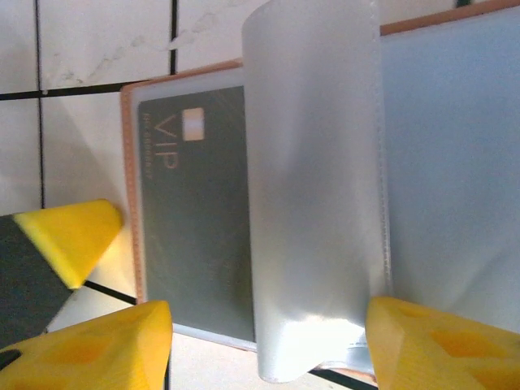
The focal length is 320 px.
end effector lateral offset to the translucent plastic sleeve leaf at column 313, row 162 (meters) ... 0.012 right
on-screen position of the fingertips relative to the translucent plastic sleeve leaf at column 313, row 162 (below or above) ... below
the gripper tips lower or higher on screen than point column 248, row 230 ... lower
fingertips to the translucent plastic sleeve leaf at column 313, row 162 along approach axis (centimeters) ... 1.0
